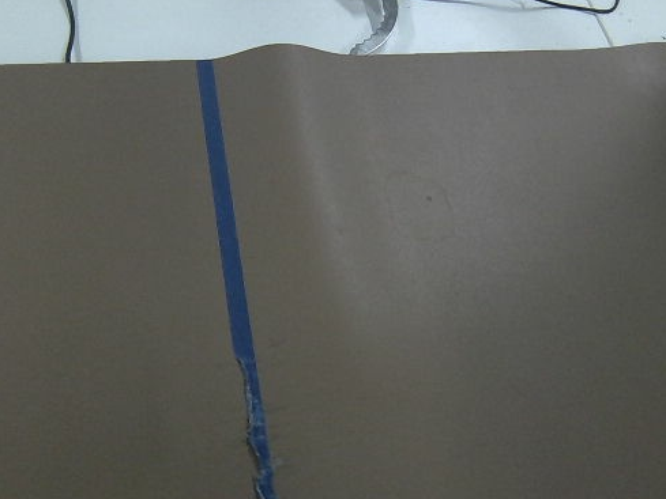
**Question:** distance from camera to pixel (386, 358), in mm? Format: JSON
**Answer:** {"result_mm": 327}

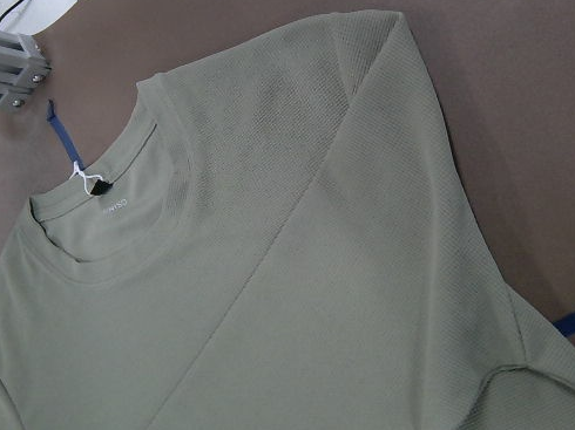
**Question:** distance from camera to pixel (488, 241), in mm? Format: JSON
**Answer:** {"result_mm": 313}

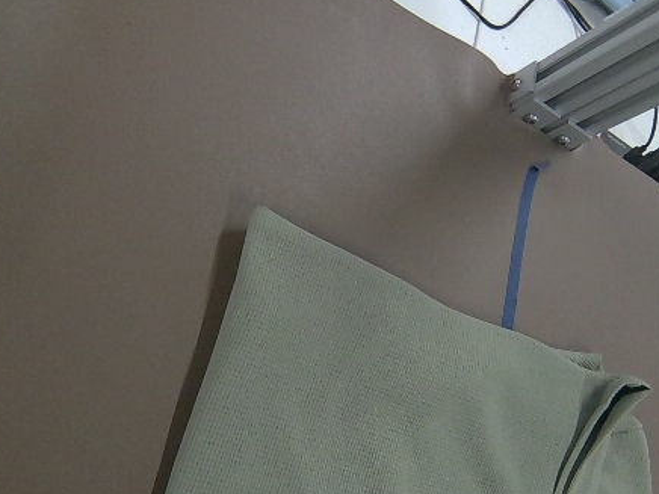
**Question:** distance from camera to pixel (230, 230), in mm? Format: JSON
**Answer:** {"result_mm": 366}

